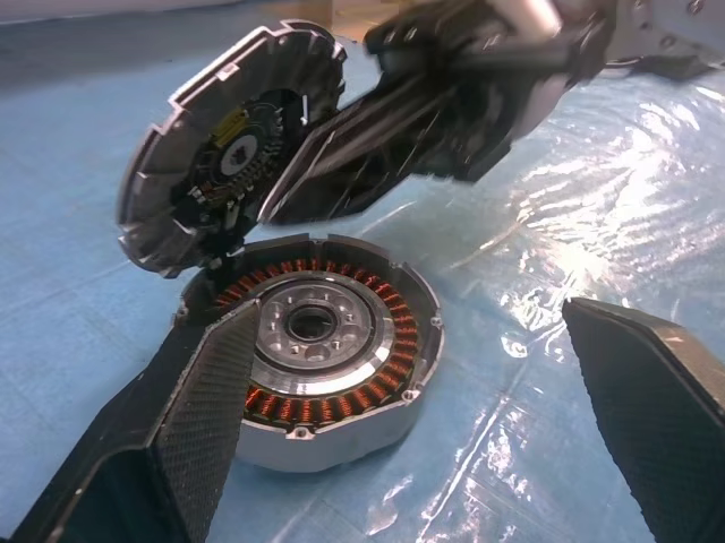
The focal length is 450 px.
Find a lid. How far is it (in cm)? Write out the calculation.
Pixel: (199, 175)
Endpoints: (139, 265), (310, 23)
Size in the image = √((310 − 139)² + (265 − 23)²) = 296 px
Physical size ≈ 8.3 cm
Distance from the camera = focal length × physical size ÷ size in the image = 450 × 8.3 ÷ 296 = 12.6 cm
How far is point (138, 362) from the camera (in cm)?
17.3
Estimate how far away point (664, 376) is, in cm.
6.9
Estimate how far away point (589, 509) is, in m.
0.14
